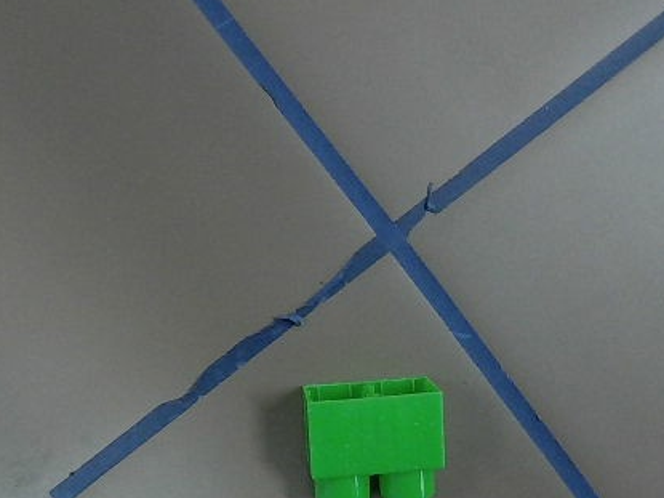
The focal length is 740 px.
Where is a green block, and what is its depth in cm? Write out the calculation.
Location: (383, 425)
Edge pixels: (308, 449), (444, 439)
Size in pixels = sqrt((444 - 308)**2 + (449 - 439)**2) = 136 px
Actual size ~ 6.2 cm
Distance = focal length * actual size / size in pixels = 740 * 6.2 / 136 = 33.7 cm
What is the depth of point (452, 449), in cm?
37.6
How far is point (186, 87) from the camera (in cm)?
34.2
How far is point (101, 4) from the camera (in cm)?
33.4
